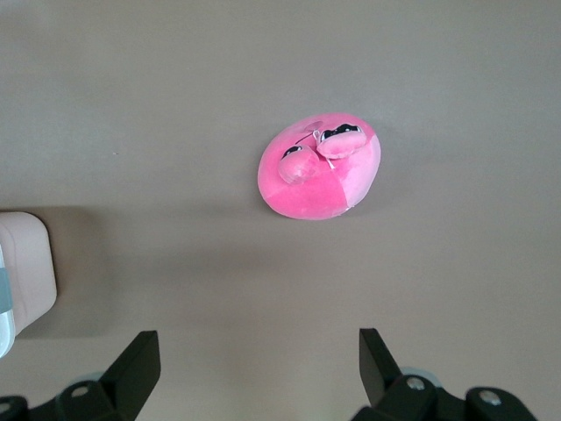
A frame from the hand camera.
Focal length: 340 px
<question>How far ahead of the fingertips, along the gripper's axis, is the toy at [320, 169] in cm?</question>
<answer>The toy at [320, 169] lies ahead of the gripper tips, along the gripper axis, by 27.0 centimetres.</answer>
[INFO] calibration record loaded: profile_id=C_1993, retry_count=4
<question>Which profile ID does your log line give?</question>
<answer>The profile ID is C_1993.</answer>
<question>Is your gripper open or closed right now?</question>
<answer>My gripper is open.</answer>
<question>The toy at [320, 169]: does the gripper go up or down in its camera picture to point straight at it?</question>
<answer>In the camera picture, the vertical way to aim at the toy at [320, 169] is up.</answer>
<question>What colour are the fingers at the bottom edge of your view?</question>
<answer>Black</answer>
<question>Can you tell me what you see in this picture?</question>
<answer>A soft pink object with a cartoonish face lies on a plain greyish surface, with part of a pale rounded item at the left edge and two black gripper fingers at the bottom.</answer>
